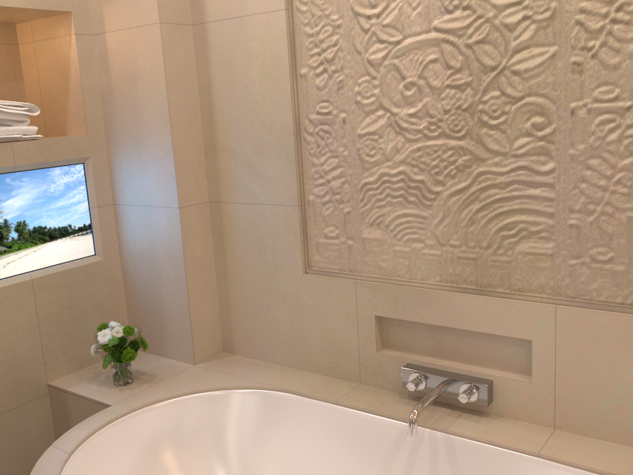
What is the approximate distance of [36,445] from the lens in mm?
2382

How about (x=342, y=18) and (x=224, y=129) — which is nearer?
(x=342, y=18)

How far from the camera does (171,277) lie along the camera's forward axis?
2.46 meters

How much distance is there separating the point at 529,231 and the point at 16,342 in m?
1.74

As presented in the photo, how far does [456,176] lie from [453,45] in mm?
368

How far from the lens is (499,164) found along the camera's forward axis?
1835 mm

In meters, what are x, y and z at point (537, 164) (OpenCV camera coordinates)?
(0.59, -0.19, 1.78)

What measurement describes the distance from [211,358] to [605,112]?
1629 mm

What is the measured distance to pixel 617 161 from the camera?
166 centimetres

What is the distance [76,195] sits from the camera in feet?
8.09

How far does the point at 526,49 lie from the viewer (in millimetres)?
1735

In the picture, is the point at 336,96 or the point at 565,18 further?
the point at 336,96

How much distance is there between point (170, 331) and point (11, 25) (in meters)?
1.36

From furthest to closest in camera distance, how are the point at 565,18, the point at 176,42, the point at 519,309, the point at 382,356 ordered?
the point at 176,42, the point at 382,356, the point at 519,309, the point at 565,18

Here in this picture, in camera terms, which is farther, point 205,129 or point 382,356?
point 205,129

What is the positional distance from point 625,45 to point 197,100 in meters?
1.43

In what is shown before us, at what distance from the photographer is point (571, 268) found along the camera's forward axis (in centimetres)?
177

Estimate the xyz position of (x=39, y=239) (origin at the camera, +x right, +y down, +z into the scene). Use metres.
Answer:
(-0.99, 0.01, 2.36)

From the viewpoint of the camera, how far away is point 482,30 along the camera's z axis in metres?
1.79

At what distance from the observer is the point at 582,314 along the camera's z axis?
176cm

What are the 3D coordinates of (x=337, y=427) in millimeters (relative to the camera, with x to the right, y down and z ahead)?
(67, 604, 2100)

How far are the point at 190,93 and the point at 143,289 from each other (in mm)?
786

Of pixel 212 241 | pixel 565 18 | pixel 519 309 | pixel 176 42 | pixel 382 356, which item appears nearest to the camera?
pixel 565 18
